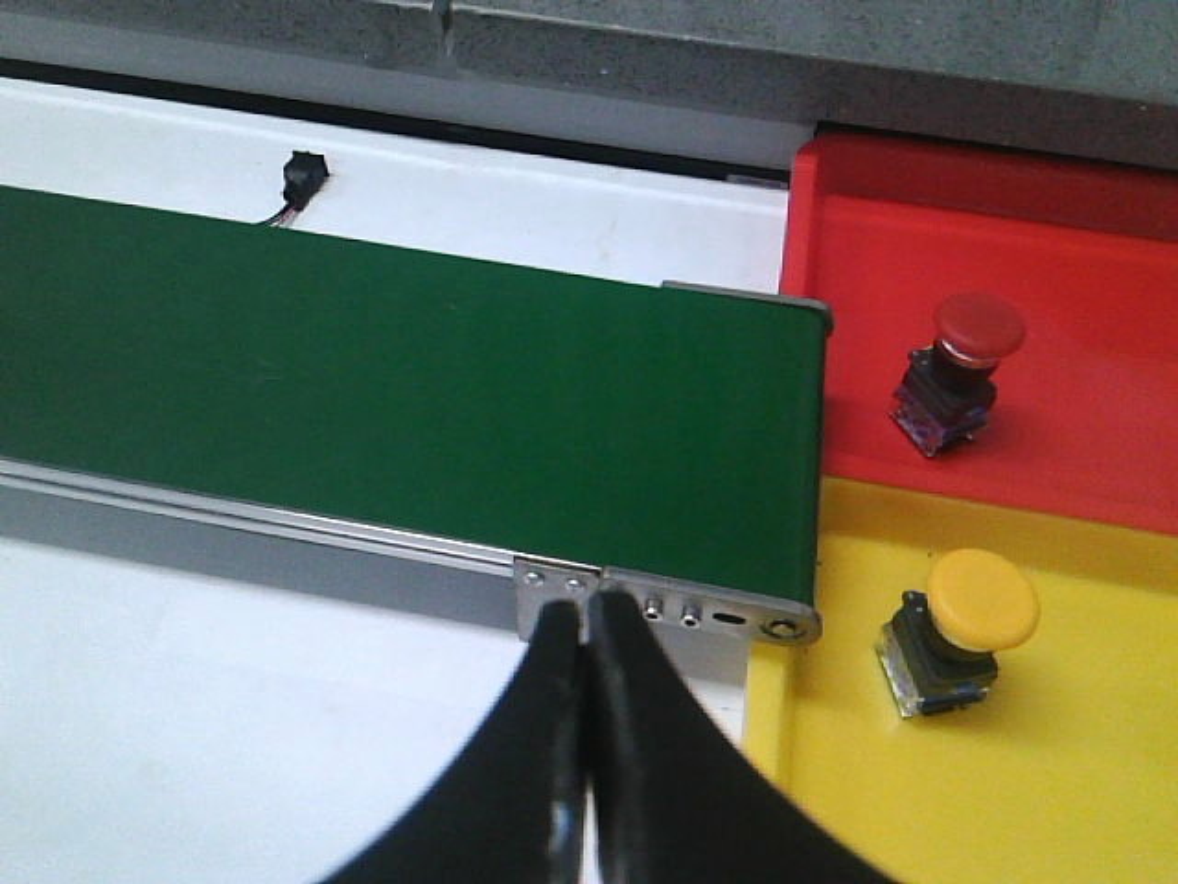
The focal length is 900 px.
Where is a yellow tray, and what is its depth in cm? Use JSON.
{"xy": [1044, 781], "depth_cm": 35.2}
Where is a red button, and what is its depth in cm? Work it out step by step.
Location: (980, 326)
Opposite edges: (937, 326), (1024, 326)
Span in pixels = 1024 - 937 = 87 px
Real span ≈ 3.6 cm
Distance = focal length · real span / span in pixels = 900 · 3.6 / 87 = 37.2 cm
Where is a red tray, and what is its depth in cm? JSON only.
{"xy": [902, 221], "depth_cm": 54.8}
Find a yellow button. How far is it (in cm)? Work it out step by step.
Location: (983, 603)
Opposite edges: (928, 600), (1037, 600)
Span in pixels = 1037 - 928 = 109 px
Real span ≈ 3.7 cm
Distance = focal length · real span / span in pixels = 900 · 3.7 / 109 = 30.6 cm
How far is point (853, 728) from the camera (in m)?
0.36
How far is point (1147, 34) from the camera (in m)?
0.51
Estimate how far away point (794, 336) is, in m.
0.40
